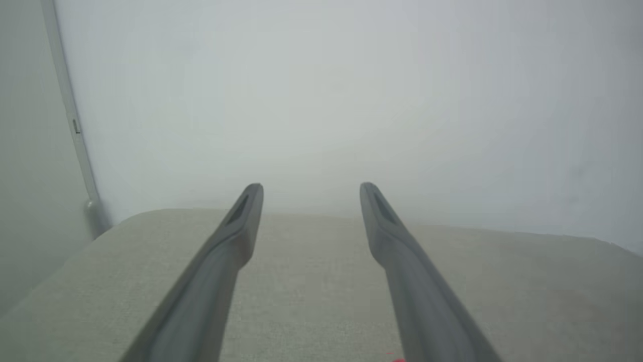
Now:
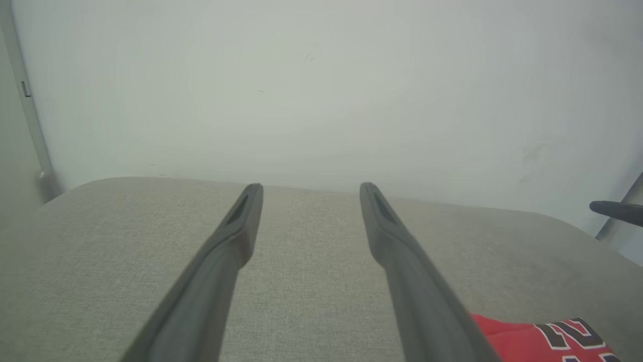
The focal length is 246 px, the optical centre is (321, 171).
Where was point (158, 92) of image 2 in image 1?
[196, 125]
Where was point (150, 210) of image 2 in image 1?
[193, 248]
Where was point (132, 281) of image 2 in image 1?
hidden
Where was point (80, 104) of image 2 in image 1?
[125, 138]
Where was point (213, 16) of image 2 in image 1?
[247, 52]
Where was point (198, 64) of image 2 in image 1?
[233, 97]
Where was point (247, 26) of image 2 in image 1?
[278, 59]
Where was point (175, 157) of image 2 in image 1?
[211, 185]
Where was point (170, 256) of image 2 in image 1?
hidden
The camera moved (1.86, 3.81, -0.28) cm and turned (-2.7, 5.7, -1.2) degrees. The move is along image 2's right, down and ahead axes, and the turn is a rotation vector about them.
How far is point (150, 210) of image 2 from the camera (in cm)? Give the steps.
Match in image 1: (193, 248)
Lens distortion: small
Corrected for the turn = (193, 248) rotated by (2.7, -5.7, 1.2) degrees = (161, 237)
Disparity in y = 237 − 210 = 27 px
Pixels from centre = 237 − 171 = 66 px
Depth = (focal length × move down − pixels from centre × move ahead) / disparity = (246 × 3.81 − 66 × (-0.28)) / 27 = (937.26 − (-18.48)) / 27 = 955.74 / 27 = 35.4 cm
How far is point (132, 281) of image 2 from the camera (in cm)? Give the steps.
Match in image 1: hidden, so can't triangulate
Depth ≈ 24.6 cm
